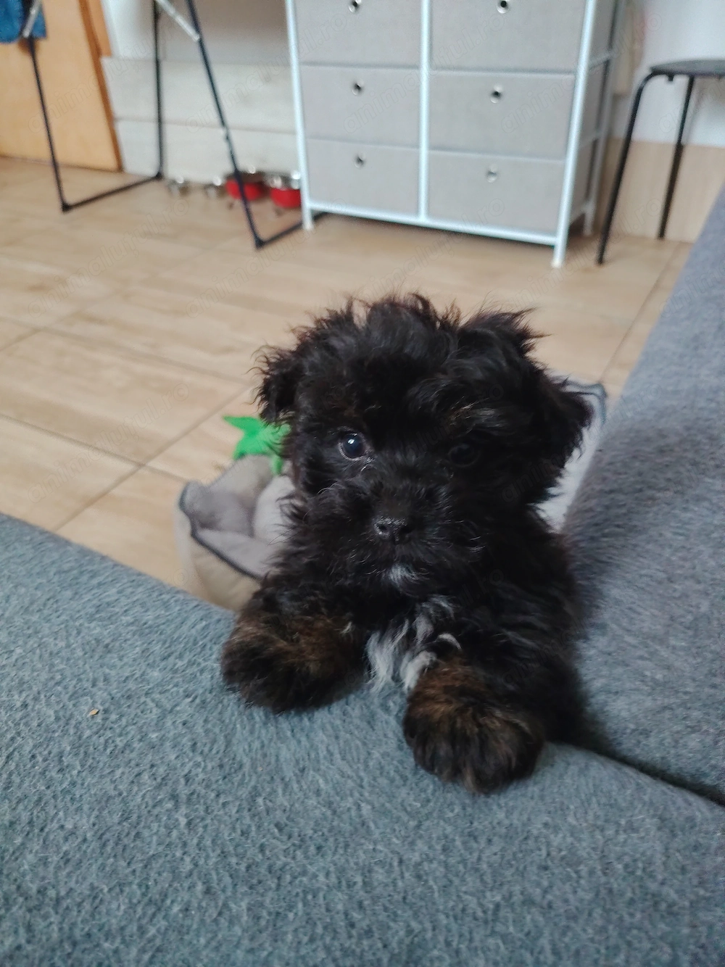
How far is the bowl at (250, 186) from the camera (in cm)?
239.3
